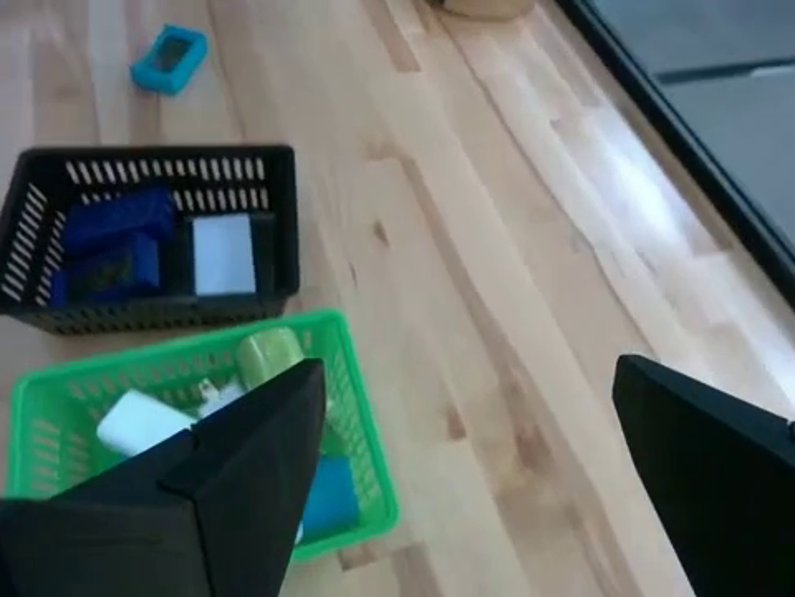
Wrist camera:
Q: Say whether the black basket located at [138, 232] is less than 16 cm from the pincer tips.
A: no
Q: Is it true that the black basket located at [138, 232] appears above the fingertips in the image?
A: yes
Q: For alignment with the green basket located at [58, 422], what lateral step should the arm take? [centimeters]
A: 19.2 cm to the left
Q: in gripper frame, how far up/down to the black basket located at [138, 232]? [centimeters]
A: 2.1 cm down
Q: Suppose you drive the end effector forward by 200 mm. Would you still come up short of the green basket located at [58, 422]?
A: no
